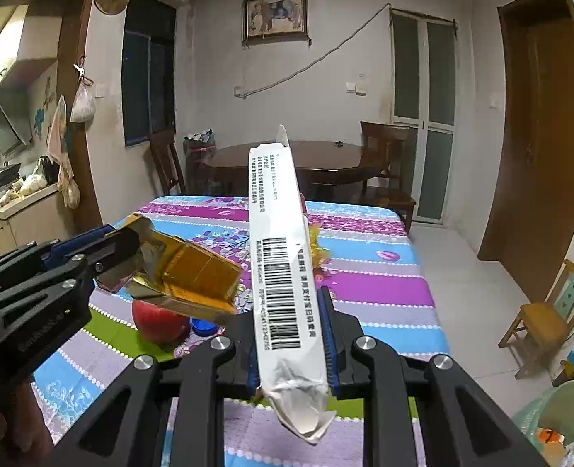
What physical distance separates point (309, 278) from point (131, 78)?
7.145ft

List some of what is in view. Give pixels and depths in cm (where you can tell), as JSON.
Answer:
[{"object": "small yellow chair", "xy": [549, 321]}, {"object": "green trash bag", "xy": [570, 437]}, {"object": "long white medicine box", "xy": [282, 259], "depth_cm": 8.6}, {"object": "yellow wrapper", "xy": [317, 246]}, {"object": "red apple", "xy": [160, 325], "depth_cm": 27.2}, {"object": "blue cap", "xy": [203, 327], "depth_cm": 30.1}]

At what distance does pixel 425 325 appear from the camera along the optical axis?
303 mm

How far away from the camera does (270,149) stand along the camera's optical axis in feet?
0.378

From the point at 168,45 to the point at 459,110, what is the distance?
2785mm

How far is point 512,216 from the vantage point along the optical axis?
1393mm

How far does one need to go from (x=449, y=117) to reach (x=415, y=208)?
96.4cm

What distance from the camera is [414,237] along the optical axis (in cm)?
203.6

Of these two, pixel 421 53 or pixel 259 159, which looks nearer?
pixel 259 159

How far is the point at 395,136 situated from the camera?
179.0cm

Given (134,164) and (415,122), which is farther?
(415,122)

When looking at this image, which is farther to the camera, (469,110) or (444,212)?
(444,212)

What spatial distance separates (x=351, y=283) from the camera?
40.3cm

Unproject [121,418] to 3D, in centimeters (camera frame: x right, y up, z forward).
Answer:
(-4.7, -5.2, 4.6)

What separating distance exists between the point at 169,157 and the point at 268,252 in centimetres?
214.0

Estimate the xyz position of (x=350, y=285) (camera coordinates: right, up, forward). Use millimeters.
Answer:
(102, -84, 398)

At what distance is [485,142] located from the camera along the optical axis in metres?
1.527

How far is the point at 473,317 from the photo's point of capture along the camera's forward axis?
1.120 m
